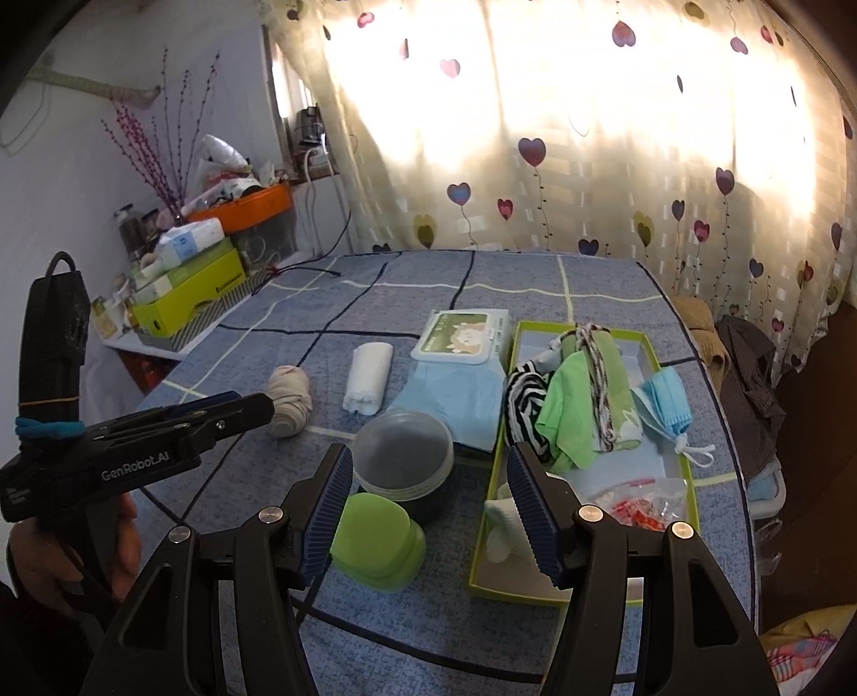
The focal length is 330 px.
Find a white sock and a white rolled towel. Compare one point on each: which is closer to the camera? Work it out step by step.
White sock: at (503, 527), depth ~ 17.4 cm
White rolled towel: at (369, 377), depth ~ 32.8 cm
Depths: 17.4 < 32.8
Closer to the camera: white sock
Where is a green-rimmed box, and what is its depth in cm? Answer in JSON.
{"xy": [632, 352], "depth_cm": 32.7}
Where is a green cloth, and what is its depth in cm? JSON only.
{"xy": [570, 412], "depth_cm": 22.9}
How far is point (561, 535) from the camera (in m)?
0.068
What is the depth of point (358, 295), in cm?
53.7
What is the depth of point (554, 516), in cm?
7.4
